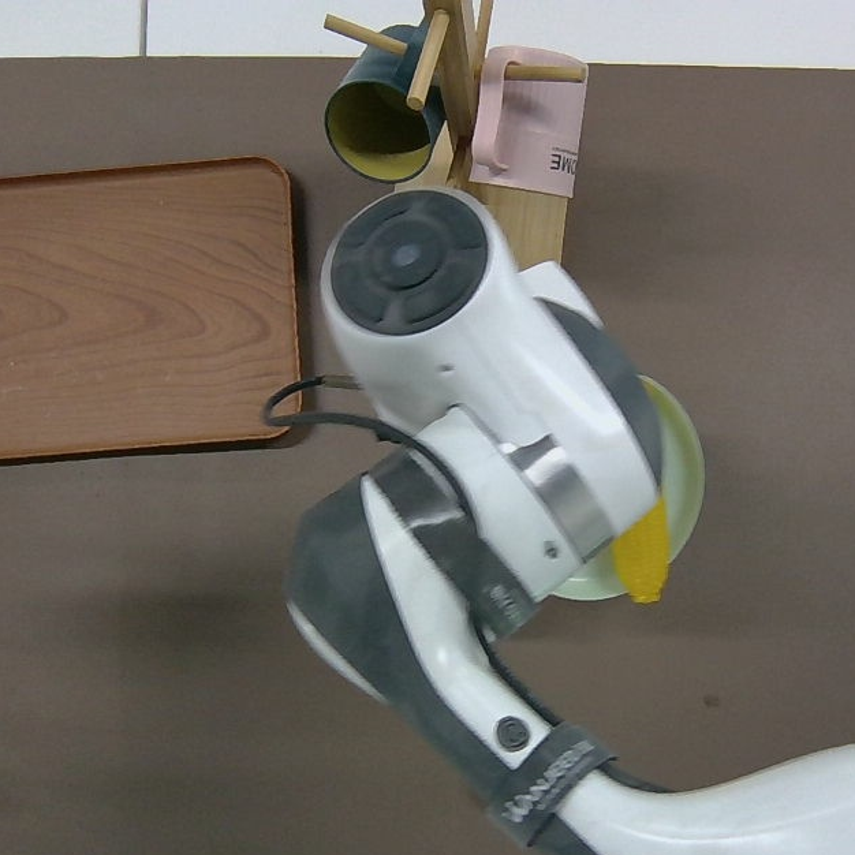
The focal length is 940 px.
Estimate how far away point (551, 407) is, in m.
0.401
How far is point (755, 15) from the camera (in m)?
0.892
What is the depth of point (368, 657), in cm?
38.4
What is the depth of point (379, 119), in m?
0.746
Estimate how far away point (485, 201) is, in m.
0.861
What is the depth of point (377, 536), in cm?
39.0
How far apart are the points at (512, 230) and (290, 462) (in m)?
0.296
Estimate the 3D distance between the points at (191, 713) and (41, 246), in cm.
45.4
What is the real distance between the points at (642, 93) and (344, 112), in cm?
31.2
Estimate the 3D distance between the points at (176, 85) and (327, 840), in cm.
70.9
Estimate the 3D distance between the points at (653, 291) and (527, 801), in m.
0.604
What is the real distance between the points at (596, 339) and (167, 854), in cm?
59.5
